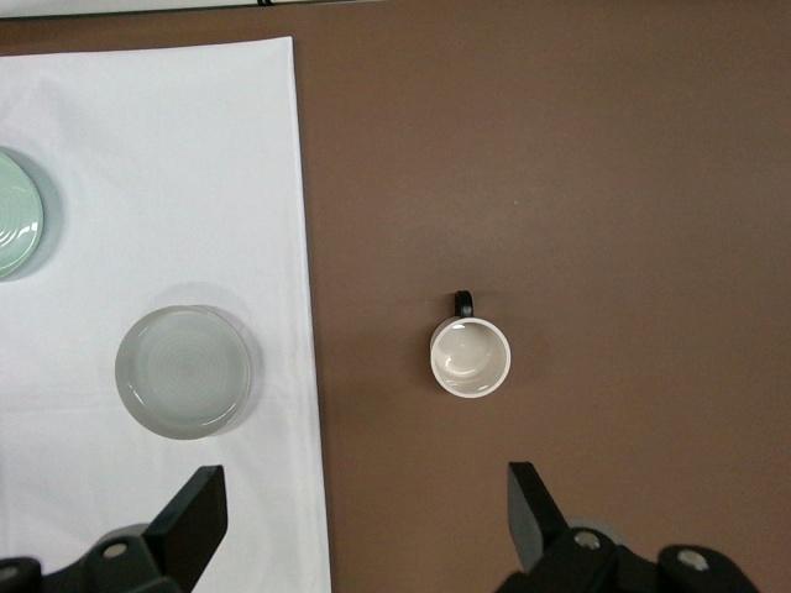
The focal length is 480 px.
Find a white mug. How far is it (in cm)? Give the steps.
Location: (470, 358)
Opposite edges: (435, 375), (493, 326)
Size in the image = sqrt((493 - 435)**2 + (375 - 326)**2) = 76 px
Physical size ~ 10.1 cm
Distance from the camera = focal length * physical size / size in the image = 480 * 10.1 / 76 = 63.8 cm
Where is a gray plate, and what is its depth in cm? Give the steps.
Location: (184, 373)
Opposite edges: (115, 373), (252, 373)
Size in the image = 252 - 115 = 137 px
Physical size ~ 18.4 cm
Distance from the camera = focal length * physical size / size in the image = 480 * 18.4 / 137 = 64.5 cm
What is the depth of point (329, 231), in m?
0.649
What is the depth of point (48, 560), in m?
0.679
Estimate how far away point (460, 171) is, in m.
0.642
